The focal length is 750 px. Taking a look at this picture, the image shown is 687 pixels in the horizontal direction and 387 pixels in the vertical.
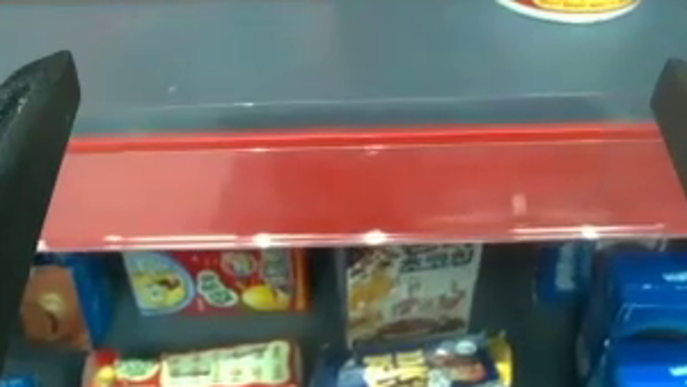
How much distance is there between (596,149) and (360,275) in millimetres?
332

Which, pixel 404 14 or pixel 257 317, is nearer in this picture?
pixel 404 14

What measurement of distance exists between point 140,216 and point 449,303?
381 millimetres

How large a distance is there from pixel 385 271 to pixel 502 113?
327mm

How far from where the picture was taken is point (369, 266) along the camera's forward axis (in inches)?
21.73

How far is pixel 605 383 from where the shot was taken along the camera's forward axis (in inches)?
19.67

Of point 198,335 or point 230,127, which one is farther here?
point 198,335

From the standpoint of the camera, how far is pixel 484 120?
24.0 centimetres

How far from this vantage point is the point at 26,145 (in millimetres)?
101

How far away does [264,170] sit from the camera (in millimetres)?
235

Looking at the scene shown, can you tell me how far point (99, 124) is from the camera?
23.4 cm

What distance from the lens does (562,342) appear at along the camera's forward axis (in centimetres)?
62.2

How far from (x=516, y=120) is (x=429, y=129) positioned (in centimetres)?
2.9

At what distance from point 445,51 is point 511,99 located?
30 mm

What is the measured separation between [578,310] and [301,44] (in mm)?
447

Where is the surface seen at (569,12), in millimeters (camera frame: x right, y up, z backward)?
(80, 64, -264)

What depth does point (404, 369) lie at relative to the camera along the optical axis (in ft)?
1.485

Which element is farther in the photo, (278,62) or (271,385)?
(271,385)

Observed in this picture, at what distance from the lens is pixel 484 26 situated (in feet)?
0.867

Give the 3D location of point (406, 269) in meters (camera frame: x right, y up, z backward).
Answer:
(0.046, -0.054, -0.556)

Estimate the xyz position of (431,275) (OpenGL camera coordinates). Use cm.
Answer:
(6.5, -5.9, -56.3)
